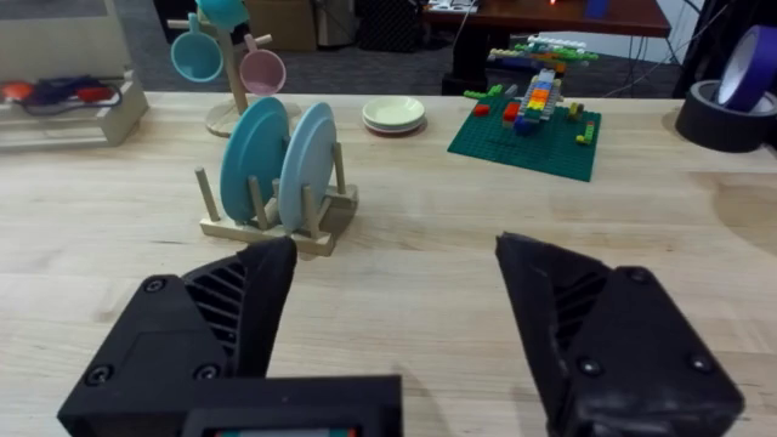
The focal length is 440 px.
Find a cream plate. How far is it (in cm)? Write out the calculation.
Location: (392, 109)
Endpoints: (363, 111), (424, 111)
Apparent size = 424 - 363 = 61 px
Actual size ~ 7.7 cm
Distance = focal length * actual size / apparent size = 440 * 7.7 / 61 = 55.5 cm
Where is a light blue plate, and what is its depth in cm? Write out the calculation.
Location: (255, 146)
Endpoints: (239, 221), (267, 97)
Apparent size = sqrt((267 - 239)**2 + (221 - 97)**2) = 127 px
Actual size ~ 10.9 cm
Distance = focal length * actual size / apparent size = 440 * 10.9 / 127 = 37.8 cm
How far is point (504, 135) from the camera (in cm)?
54.2
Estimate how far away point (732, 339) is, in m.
0.323
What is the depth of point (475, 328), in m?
0.335
